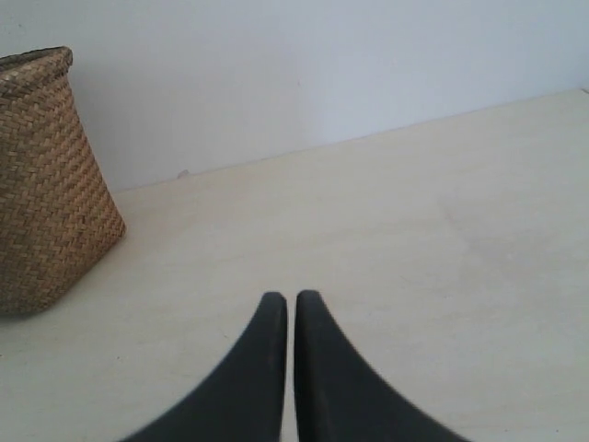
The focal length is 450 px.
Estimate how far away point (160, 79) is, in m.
0.647
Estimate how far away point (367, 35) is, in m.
0.625
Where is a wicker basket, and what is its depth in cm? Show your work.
Location: (46, 184)
Opposite edges: (63, 47), (63, 296)
Size in pixels = 296 − 47 = 249 px
Real size ≈ 27.8 cm
Distance from the camera = focal length × real size / size in pixels = 450 × 27.8 / 249 = 50.2 cm
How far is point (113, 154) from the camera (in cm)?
70.6
